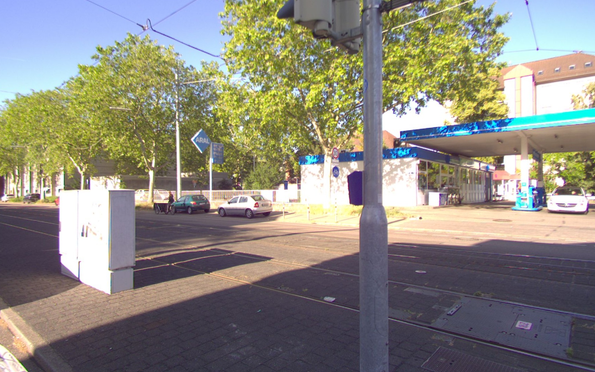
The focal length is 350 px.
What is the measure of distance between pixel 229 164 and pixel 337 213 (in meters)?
43.9

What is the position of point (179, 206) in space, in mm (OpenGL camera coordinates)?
(-9115, -1573, -26300)

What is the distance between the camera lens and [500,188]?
51.4 metres

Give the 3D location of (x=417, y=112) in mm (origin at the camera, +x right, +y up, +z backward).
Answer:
(7112, 4207, -20998)

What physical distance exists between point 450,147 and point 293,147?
1483 inches

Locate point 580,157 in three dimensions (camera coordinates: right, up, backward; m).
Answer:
(34.76, 3.35, -44.63)

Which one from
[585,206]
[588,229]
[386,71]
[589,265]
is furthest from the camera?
[585,206]

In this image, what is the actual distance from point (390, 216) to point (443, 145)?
35.4ft

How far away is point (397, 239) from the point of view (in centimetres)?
1028

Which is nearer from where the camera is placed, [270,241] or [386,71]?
[386,71]

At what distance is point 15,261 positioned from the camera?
6811 millimetres

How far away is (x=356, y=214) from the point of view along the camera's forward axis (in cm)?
1977

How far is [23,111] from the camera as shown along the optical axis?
4624 cm

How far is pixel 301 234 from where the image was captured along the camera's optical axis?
1126 centimetres

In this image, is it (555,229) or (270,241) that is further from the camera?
(555,229)

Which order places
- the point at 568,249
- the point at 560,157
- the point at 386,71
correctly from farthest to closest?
the point at 560,157 → the point at 568,249 → the point at 386,71

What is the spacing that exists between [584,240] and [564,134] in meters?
13.8

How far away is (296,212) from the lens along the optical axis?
24.2m

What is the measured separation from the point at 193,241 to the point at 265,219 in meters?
11.4

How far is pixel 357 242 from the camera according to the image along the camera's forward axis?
9.31 metres

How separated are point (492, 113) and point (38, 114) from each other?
6394cm

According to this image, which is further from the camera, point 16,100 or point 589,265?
point 16,100

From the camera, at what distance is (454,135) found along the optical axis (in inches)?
846
